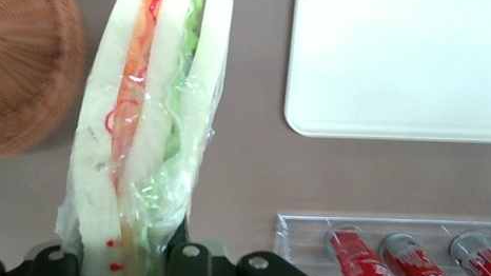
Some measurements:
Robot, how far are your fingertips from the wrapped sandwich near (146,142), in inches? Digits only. 1.9
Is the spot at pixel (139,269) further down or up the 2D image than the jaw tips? down
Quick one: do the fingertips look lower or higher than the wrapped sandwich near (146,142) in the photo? lower
